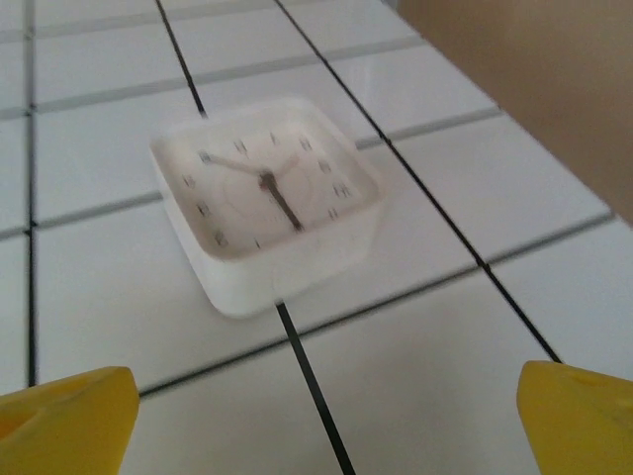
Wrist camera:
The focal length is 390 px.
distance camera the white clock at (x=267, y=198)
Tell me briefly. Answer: About 7.2 in from the camera.
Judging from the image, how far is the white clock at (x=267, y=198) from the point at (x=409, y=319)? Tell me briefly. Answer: About 3.4 in, straight-line.
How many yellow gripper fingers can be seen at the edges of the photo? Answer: Two
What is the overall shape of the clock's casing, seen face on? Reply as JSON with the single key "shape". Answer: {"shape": "rounded square"}
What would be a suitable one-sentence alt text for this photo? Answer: A small white clock lies face up on a white tiled surface between two yellow gripper fingers.
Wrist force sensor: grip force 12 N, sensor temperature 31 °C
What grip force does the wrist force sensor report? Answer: 12 N
